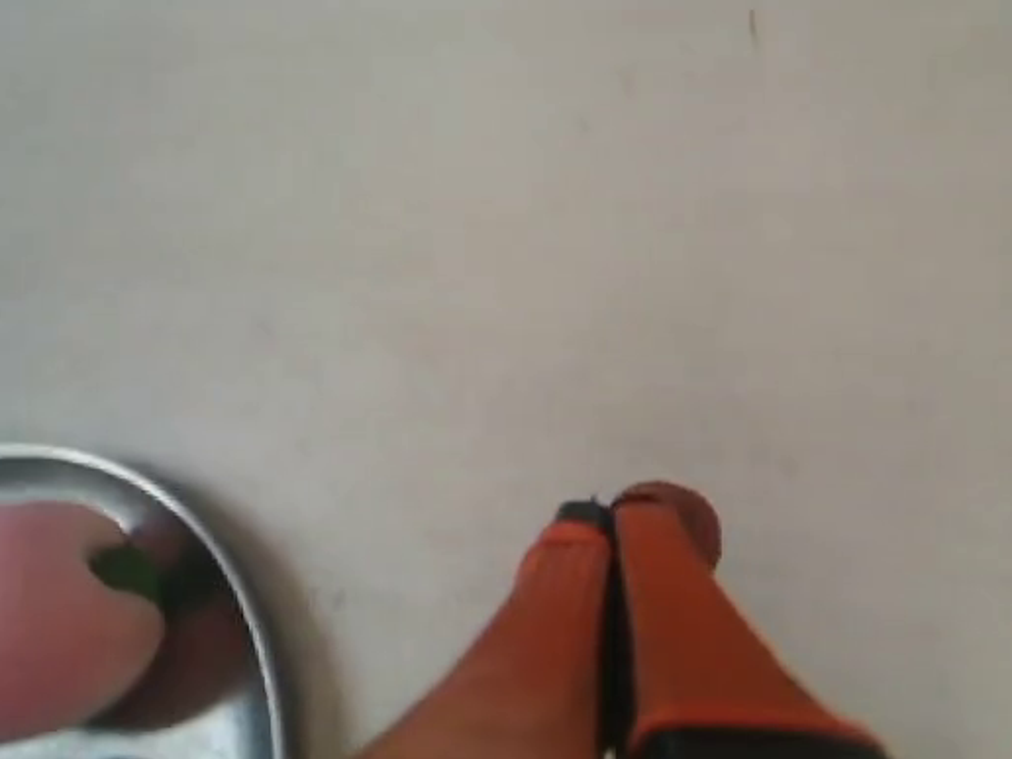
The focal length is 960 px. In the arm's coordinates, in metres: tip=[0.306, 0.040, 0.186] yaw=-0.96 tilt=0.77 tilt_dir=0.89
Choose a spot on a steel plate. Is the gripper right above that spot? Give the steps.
Steel plate: at (242, 630)
Spot straight below the gripper: (767, 651)
Gap right in the image: about -0.186 m
Gap up in the image: about 0.007 m
Image right, in the arm's axes = (cos(yaw), sin(yaw)) = (cos(-0.96), sin(-0.96)) = (0.574, -0.819)
Image up, in the arm's axes = (-sin(yaw), cos(yaw)) = (0.819, 0.574)
Move = gap right * image right + gap up * image up = -0.186 * (0.574, -0.819) + 0.007 * (0.819, 0.574) = (-0.101, 0.156) m
Goal = tip + move = (0.306, 0.040) + (-0.101, 0.156) = (0.205, 0.196) m
Length of the move = sqrt((-0.101)^2 + 0.156^2) = 0.186 m
Lined up (within 0.02 m)? 0.186 >= 0.02, so no
